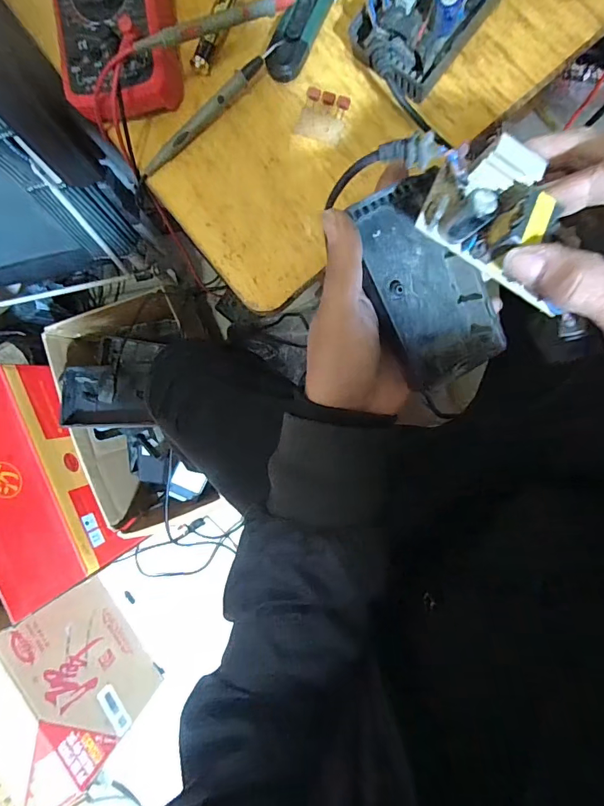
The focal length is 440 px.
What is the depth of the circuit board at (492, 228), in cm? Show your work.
Edge pixels: (414, 223), (560, 310)
Actual size: about 8.5 cm
Apparent size = sqrt((560 - 414)^2 + (310 - 223)^2) = 170 px
Depth = focal length * actual size / apparent size = 440 * 8.5 / 170 = 22.0 cm
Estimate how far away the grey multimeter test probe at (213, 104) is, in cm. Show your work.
Edge pixels: (142, 180), (281, 41)
Actual size: about 15.9 cm
Apparent size = sqrt((281 - 142)^2 + (180 - 41)^2) = 197 px
Depth = focal length * actual size / apparent size = 440 * 15.9 / 197 = 35.5 cm
